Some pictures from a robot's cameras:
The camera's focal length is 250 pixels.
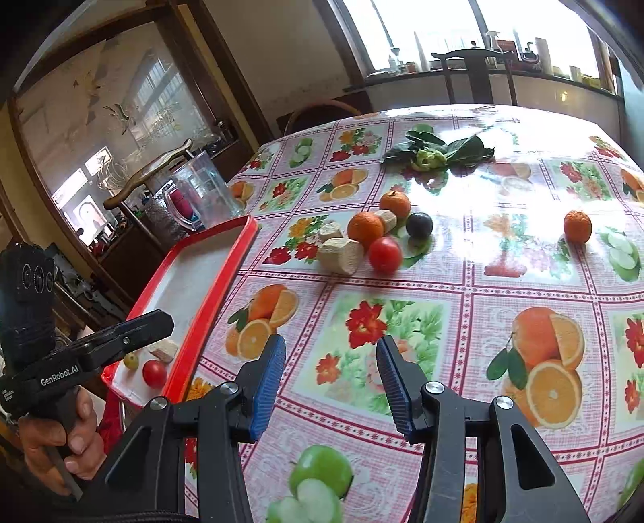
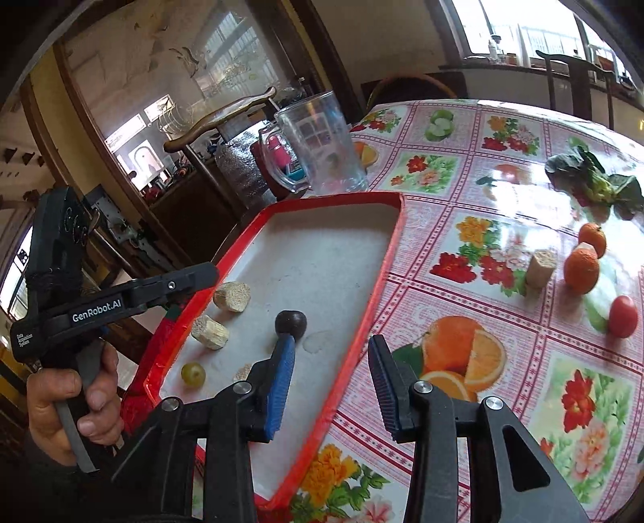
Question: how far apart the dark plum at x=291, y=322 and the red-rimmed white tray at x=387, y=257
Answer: Approx. 9.3 cm.

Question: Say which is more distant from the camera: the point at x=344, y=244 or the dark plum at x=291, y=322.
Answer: The point at x=344, y=244.

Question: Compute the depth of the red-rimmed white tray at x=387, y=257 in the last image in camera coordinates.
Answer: Approx. 19.2 cm.

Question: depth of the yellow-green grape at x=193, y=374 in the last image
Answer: Approx. 19.7 cm.

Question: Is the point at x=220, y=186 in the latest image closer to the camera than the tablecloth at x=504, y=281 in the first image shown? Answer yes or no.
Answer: No.

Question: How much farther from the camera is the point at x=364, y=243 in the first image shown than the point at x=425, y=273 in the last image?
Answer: 3.2 cm.

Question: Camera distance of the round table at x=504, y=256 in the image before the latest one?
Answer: Approx. 17.8 cm.

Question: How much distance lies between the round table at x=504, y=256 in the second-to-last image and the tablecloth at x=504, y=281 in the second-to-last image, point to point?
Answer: Approx. 2.9 cm.

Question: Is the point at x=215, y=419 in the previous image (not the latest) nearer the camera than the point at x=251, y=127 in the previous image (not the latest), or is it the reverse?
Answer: The point at x=215, y=419 in the previous image (not the latest).

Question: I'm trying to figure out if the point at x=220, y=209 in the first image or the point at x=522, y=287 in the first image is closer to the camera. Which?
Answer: The point at x=522, y=287 in the first image.

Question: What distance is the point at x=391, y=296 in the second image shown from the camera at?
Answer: Approx. 20.3 cm.

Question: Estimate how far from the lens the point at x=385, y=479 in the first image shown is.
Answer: Approx. 10.7 cm.

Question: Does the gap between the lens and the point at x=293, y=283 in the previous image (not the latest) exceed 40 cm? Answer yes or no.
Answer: No.

